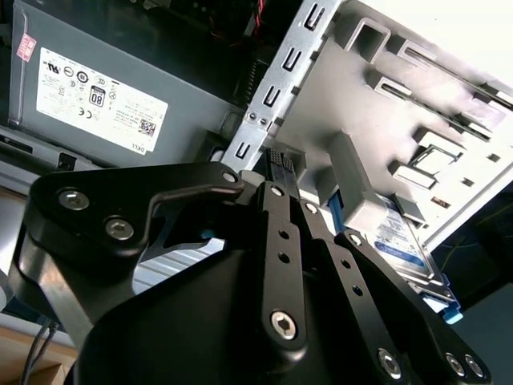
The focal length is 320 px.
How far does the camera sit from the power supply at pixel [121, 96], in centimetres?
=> It's about 19.5 cm away.
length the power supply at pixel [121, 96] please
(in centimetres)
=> It comes to about 7.7 cm.
